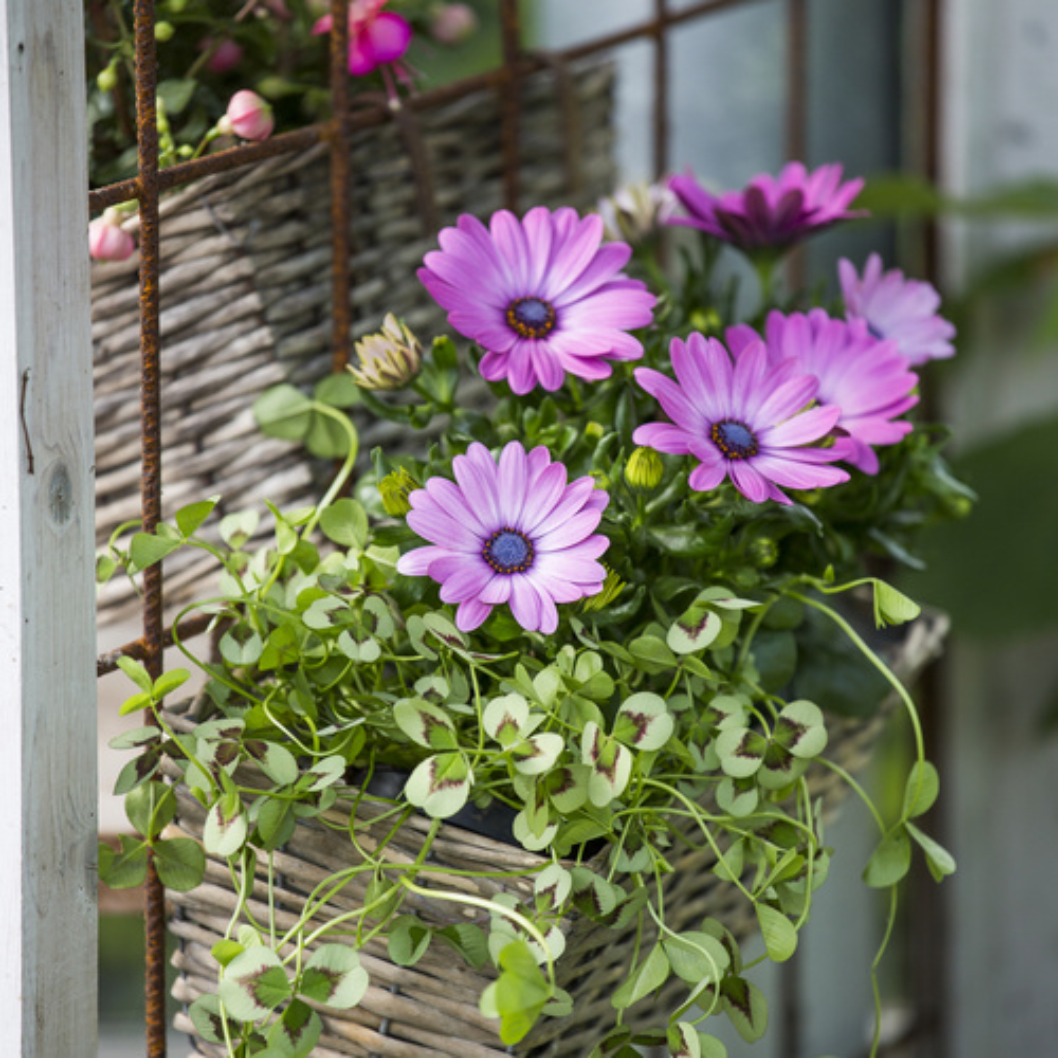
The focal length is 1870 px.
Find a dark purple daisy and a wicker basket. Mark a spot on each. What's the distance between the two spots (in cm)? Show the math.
Dark purple daisy: at (538, 295), depth ~ 56.3 cm
Wicker basket: at (443, 978), depth ~ 52.5 cm
Gap in the image plane ~ 19.9 cm
Depth gap = 56.3 - 52.5 = 3.8 cm
Straight-line distance = sqrt(gap in the image plane**2 + depth gap**2) = sqrt(19.9**2 + 3.8**2) = 20.3 cm
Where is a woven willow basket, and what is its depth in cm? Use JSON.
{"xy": [286, 293], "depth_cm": 62.9}
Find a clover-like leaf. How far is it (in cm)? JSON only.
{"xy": [604, 764], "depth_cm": 50.2}
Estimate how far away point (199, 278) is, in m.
0.607
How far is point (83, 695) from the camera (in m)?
0.519
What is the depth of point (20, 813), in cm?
50.3
